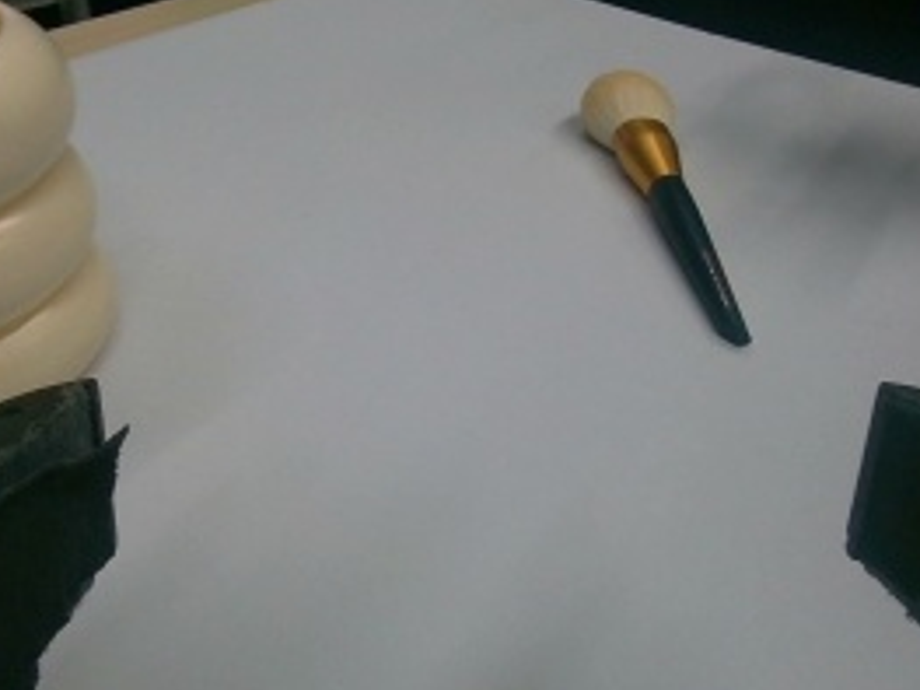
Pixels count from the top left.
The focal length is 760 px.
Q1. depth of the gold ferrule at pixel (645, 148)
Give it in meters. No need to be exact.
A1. 0.35m

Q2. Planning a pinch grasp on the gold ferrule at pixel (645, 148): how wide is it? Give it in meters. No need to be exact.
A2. 0.03m

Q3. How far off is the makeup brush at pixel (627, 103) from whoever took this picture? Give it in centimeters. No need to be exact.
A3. 37cm

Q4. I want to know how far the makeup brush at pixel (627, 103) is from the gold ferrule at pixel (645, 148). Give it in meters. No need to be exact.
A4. 0.03m

